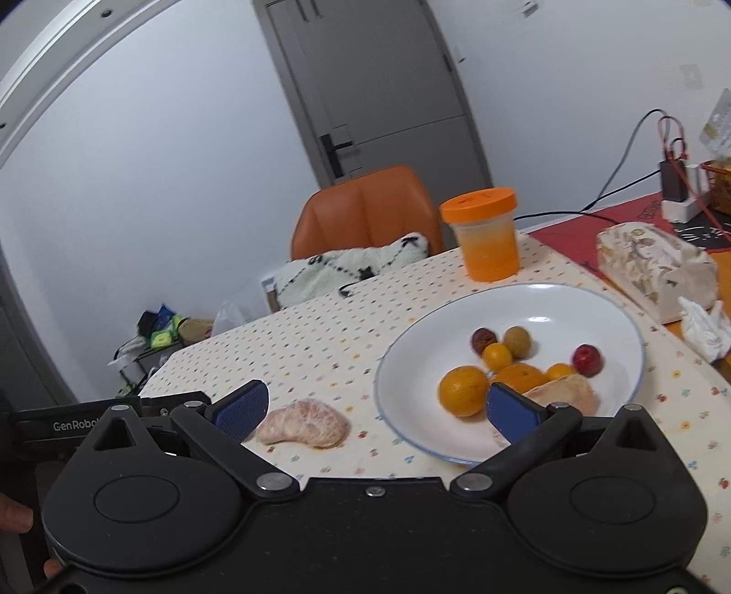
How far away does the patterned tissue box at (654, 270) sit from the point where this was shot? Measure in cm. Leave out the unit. 21.9
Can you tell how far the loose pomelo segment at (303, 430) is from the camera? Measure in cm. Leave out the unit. 26.8
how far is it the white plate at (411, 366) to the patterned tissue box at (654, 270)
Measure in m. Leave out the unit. 0.231
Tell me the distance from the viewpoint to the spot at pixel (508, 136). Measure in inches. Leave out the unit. 50.4
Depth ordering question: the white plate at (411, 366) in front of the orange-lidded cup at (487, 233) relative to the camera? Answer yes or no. yes
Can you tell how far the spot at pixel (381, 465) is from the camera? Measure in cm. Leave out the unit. 22.3
